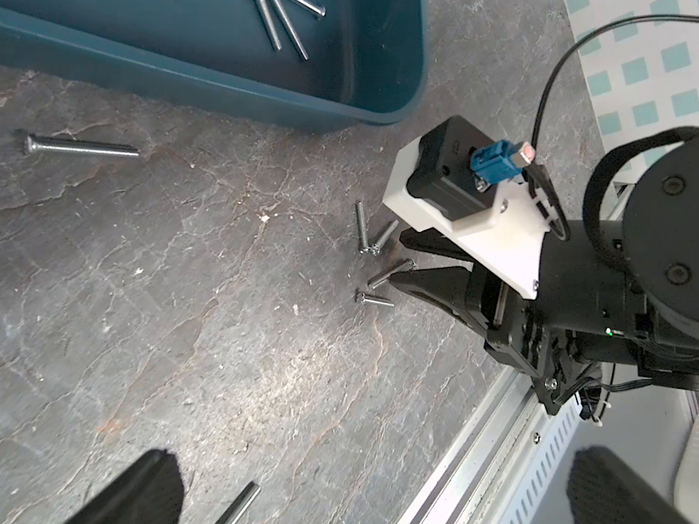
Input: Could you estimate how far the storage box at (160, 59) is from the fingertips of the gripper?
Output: roughly 5.8in
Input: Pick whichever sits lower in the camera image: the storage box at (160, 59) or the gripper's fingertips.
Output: the gripper's fingertips
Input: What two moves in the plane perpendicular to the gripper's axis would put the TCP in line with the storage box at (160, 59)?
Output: left: 3.0in; up: 2.8in
